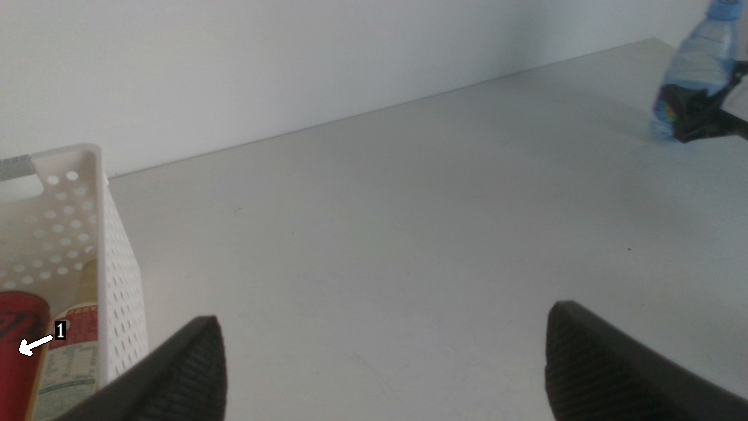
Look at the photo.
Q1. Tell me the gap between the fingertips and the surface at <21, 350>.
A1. ~38.8 centimeters

